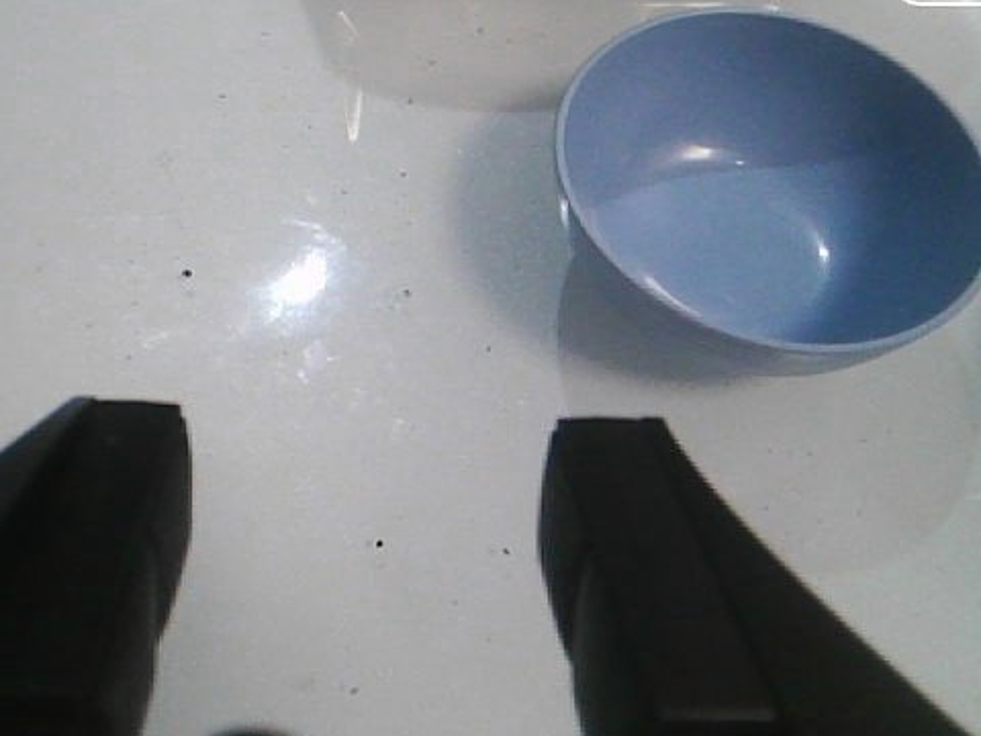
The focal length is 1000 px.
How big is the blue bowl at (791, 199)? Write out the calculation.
Actual span ~ 13.2 cm
Edges: (570, 86), (976, 289)
Span in pixels = sqrt((976 - 570)**2 + (289 - 86)**2) = 454 px
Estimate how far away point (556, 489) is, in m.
0.104
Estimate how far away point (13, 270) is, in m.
0.351
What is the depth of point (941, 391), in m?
0.331
